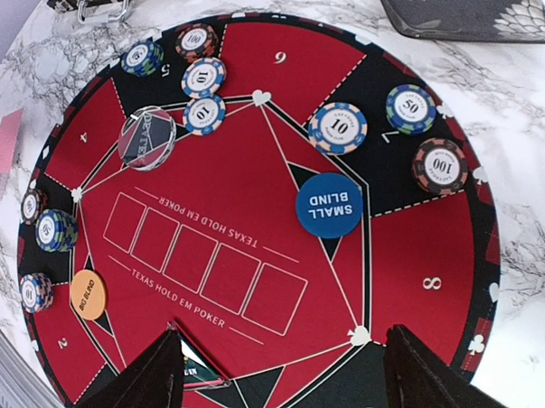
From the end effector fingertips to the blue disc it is 140 millimeters.
